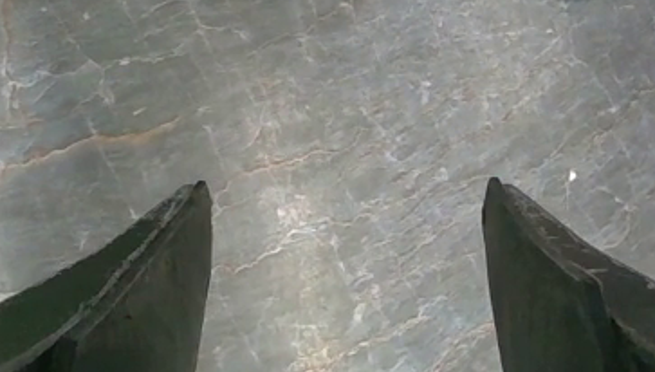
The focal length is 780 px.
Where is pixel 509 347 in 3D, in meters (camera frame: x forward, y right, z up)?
(0.130, 0.030, -0.026)

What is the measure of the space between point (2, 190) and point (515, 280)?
22.4cm

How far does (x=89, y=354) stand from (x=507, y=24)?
30.9cm

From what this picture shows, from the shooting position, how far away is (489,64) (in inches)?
14.08

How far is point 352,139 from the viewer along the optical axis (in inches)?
13.34

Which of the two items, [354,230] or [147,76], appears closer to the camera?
[147,76]

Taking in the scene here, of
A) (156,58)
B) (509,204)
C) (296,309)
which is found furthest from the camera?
(296,309)

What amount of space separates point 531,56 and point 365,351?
157 millimetres

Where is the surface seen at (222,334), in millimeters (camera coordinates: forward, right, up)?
(333, -43, -61)

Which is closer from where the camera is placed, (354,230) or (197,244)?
(197,244)

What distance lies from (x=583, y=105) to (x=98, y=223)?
0.234 metres

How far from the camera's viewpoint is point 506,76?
36.2 centimetres

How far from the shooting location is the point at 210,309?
1.080 ft

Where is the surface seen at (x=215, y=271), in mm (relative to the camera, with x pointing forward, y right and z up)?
(327, -45, -34)

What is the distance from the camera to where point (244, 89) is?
1.041 feet

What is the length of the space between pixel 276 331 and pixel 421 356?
0.242 ft

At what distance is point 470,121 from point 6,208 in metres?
0.199

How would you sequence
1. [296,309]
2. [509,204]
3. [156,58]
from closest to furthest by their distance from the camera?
[509,204]
[156,58]
[296,309]

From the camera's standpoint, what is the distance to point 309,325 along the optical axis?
347 millimetres

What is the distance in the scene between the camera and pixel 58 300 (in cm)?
9.4

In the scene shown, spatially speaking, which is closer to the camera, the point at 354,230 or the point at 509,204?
the point at 509,204

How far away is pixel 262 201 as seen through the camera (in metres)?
0.329

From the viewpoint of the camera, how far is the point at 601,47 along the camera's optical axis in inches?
14.95
